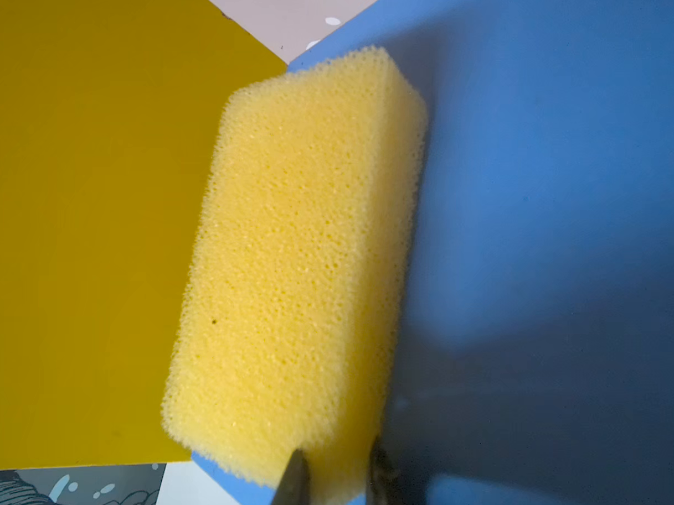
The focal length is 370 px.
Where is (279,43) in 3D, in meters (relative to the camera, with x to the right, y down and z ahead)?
(-0.060, -0.207, 0.397)

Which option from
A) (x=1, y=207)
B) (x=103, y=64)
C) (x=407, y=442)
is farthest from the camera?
(x=103, y=64)

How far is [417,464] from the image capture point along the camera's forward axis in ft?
0.29

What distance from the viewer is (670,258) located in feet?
0.22

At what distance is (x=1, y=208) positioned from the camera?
0.426 ft

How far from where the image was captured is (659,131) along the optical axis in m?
0.07

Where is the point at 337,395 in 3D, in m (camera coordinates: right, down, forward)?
(0.000, 0.032, 0.090)

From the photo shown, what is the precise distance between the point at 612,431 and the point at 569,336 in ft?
0.06

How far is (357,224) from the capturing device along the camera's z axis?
0.10m

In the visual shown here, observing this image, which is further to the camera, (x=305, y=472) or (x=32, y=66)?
(x=32, y=66)

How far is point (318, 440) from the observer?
8.8 centimetres

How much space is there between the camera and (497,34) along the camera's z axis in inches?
4.41

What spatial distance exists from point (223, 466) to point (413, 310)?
68mm

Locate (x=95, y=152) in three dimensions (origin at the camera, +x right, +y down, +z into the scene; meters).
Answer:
(-0.096, -0.037, 0.149)

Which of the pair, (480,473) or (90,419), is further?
(90,419)

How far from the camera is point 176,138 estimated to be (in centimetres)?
17.1

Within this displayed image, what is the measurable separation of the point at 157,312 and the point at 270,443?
9.4 cm

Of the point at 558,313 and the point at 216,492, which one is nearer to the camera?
the point at 558,313

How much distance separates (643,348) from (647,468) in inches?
0.74

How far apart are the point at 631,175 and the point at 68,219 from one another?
0.18m

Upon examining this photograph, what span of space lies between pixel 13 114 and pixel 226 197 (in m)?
0.08

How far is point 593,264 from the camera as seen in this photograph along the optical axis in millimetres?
77

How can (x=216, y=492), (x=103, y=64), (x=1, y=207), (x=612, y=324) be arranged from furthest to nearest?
(x=216, y=492) → (x=103, y=64) → (x=1, y=207) → (x=612, y=324)
